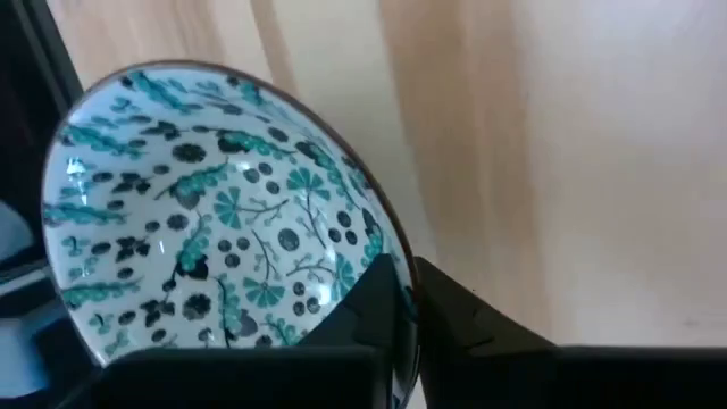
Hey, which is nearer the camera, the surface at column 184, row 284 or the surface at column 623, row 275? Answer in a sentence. In the comparison between the surface at column 184, row 284 and the surface at column 623, row 275, the closer to the camera is the surface at column 623, row 275.
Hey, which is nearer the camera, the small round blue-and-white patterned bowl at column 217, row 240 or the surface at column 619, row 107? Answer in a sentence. In the comparison between the small round blue-and-white patterned bowl at column 217, row 240 and the surface at column 619, row 107, the closer to the camera is the surface at column 619, row 107.
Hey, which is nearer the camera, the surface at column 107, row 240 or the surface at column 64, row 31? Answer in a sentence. In the comparison between the surface at column 107, row 240 and the surface at column 64, row 31, the closer to the camera is the surface at column 107, row 240.
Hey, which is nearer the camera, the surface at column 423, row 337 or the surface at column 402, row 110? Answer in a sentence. In the comparison between the surface at column 423, row 337 and the surface at column 402, row 110, the closer to the camera is the surface at column 423, row 337.
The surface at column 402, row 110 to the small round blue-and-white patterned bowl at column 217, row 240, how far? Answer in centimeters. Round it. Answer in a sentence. The surface at column 402, row 110 and the small round blue-and-white patterned bowl at column 217, row 240 are 9 centimetres apart.
